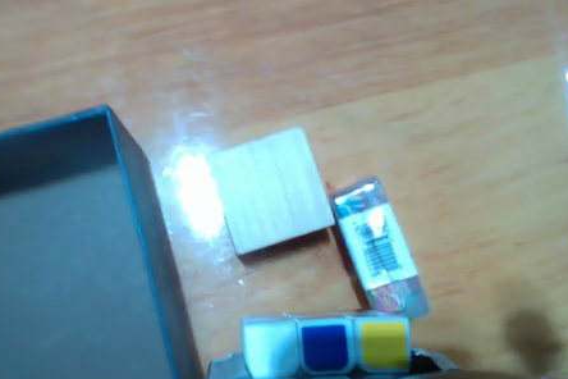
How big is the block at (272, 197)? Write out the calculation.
Physical size ≈ 4.9 cm
Edges: (254, 141), (287, 240)
Size in the image = sqrt((287 - 254)^2 + (240 - 141)^2) = 104 px
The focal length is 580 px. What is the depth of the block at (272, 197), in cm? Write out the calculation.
Depth = focal length * physical size / size in the image = 580 * 4.9 / 104 = 27.3 cm
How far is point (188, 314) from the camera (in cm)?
31.7
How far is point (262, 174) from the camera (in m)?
0.27
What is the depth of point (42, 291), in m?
0.32
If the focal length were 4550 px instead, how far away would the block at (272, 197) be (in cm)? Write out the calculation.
Depth = focal length * physical size / size in the image = 4550 * 4.9 / 104 = 214.4 cm
